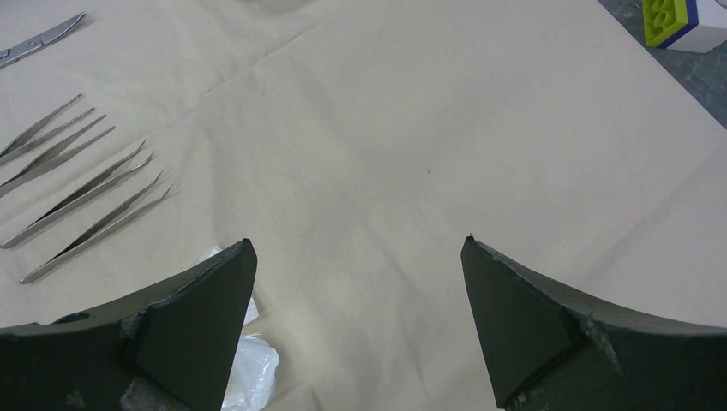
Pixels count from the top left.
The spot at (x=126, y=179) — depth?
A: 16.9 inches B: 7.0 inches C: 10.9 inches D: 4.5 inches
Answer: C: 10.9 inches
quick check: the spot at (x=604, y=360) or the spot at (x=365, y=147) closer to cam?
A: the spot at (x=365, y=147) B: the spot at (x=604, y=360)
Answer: B: the spot at (x=604, y=360)
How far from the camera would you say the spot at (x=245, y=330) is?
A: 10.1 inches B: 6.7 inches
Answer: A: 10.1 inches
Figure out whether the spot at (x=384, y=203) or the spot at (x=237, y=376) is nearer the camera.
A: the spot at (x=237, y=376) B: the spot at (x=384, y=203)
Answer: A: the spot at (x=237, y=376)
